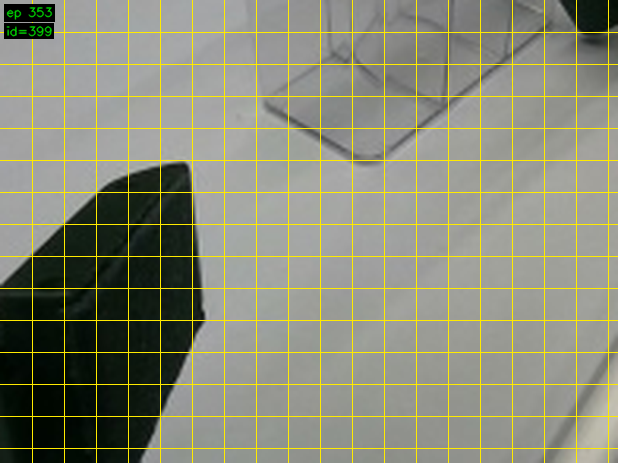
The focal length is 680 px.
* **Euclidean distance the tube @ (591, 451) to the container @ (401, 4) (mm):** 137
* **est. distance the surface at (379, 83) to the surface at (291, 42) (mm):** 34
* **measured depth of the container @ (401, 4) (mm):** 206
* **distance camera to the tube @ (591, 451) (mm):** 154
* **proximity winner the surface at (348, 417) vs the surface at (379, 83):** surface at (348, 417)
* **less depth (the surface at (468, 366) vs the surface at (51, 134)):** surface at (468, 366)
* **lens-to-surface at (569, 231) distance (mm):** 214
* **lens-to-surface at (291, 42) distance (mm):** 232
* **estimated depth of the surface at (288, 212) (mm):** 232
